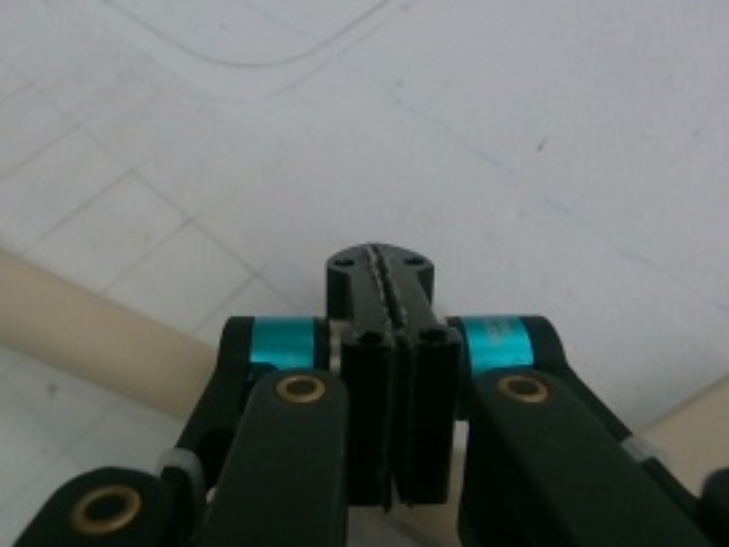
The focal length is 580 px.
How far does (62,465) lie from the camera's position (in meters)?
0.097

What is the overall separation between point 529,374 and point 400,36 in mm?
117

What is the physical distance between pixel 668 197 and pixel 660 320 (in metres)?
0.034

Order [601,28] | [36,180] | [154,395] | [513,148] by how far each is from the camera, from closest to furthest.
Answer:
1. [154,395]
2. [36,180]
3. [513,148]
4. [601,28]

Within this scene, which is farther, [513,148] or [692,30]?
[692,30]

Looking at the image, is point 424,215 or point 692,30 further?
point 692,30

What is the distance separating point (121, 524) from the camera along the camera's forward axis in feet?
0.164

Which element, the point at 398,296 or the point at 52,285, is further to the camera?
the point at 52,285

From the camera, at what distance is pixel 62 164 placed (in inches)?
4.99

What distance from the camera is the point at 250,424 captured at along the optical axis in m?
0.060

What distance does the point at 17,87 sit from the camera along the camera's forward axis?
136mm

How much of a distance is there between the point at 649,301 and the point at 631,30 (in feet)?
0.285

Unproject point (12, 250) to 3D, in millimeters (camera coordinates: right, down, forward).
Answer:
(-73, -5, 115)

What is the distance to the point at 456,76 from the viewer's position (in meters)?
0.154

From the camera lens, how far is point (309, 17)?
15.9cm

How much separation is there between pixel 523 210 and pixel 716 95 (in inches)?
2.76

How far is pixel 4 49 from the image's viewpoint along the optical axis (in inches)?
5.57

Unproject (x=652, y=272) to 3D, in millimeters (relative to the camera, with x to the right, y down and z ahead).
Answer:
(62, 0, 132)

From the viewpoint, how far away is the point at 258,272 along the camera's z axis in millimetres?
120

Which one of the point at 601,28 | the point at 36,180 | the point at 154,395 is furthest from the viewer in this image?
the point at 601,28

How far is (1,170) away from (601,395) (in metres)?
0.136

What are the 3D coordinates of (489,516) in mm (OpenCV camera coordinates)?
(14, 28, 67)

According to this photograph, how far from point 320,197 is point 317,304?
2.7 centimetres
